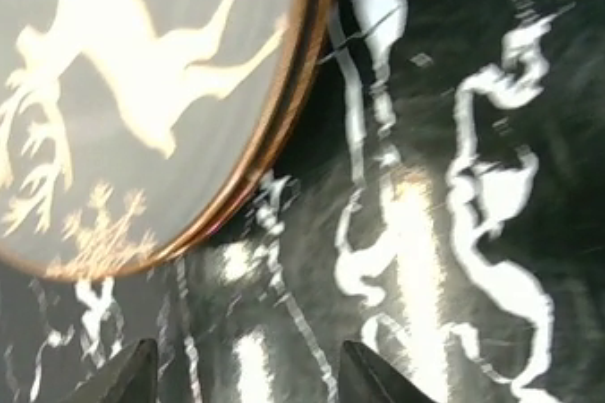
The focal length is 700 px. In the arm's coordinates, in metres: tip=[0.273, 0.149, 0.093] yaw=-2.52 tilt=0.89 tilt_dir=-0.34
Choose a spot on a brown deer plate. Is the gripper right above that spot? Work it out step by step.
Brown deer plate: at (97, 4)
Spot straight below the gripper: (403, 290)
Offset right in the picture ≈ -0.103 m
Offset up in the picture ≈ 0.092 m
Picture right, in the arm's axes = (cos(yaw), sin(yaw)) = (cos(-2.52), sin(-2.52)) = (-0.813, -0.582)
Picture up, in the arm's axes = (-sin(yaw), cos(yaw)) = (0.582, -0.813)
Move = offset right × picture right + offset up × picture up = -0.103 × (-0.813, -0.582) + 0.092 × (0.582, -0.813) = (0.137, -0.015) m
Target = tip + move = (0.273, 0.149) + (0.137, -0.015) = (0.410, 0.134) m
Length of the move = √(0.137² + (-0.015)²) = 0.138 m
Lined up (within 0.02 m)? 0.138 ≥ 0.02, so no
